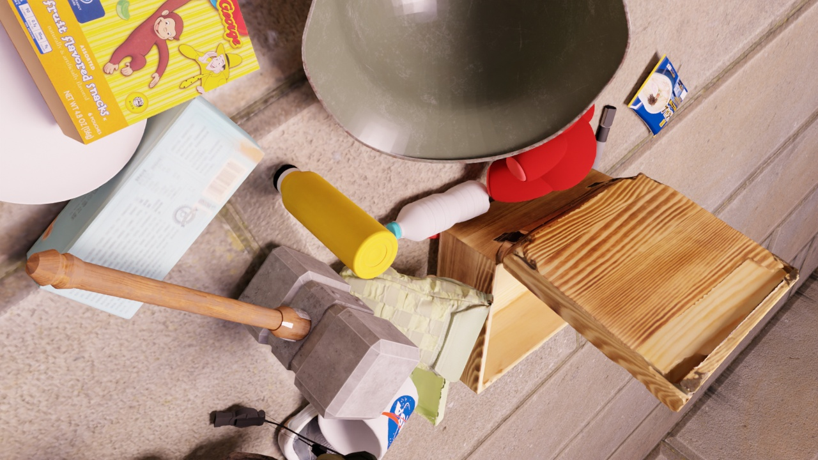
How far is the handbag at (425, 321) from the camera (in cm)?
67.8
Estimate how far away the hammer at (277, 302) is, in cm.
45.5
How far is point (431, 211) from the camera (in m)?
0.65
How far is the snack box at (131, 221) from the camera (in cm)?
44.2
